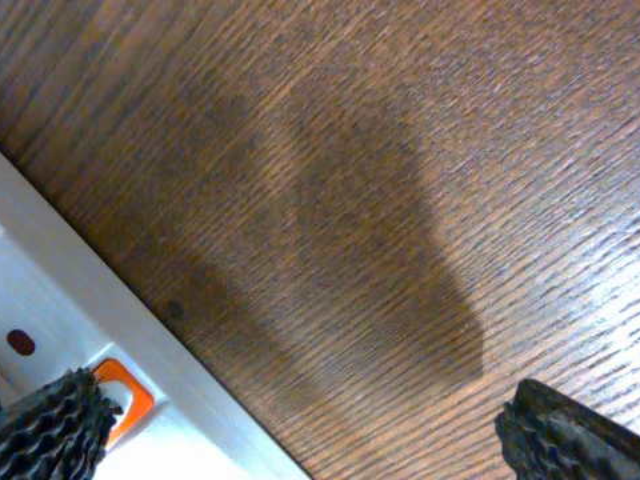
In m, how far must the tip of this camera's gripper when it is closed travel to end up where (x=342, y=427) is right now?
0.03

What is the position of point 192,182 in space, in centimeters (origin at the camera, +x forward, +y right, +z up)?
(10.5, -3.1, 1.4)

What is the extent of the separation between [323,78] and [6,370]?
0.10 metres

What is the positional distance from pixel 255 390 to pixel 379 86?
85mm

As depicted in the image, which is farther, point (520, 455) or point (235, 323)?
point (235, 323)

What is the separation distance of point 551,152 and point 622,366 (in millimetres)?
54

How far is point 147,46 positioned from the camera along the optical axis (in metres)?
0.10

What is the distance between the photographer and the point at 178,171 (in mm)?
105

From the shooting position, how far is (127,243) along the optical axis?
0.11m

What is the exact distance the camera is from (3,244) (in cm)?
9.4

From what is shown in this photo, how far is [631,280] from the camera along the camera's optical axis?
0.320 ft

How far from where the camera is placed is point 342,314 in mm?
109

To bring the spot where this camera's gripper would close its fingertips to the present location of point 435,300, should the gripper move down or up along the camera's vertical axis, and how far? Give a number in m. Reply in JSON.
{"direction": "up", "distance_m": 0.020}

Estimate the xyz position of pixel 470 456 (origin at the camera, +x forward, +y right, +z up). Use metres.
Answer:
(0.116, 0.040, -0.058)

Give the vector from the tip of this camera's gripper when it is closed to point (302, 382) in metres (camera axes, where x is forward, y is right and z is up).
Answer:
(0.022, -0.002, -0.004)

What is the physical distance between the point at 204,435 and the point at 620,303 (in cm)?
10.1

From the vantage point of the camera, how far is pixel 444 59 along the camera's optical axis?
3.54 inches

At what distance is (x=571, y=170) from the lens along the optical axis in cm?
9.3

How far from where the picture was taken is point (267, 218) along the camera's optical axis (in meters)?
0.10

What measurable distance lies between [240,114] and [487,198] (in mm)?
59

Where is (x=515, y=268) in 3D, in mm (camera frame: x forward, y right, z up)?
(100, 45, -7)

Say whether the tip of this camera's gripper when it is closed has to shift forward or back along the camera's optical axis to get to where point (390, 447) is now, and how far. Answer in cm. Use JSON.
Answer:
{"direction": "forward", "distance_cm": 2.4}

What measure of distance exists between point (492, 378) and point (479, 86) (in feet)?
0.23

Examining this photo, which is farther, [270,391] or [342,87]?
[270,391]
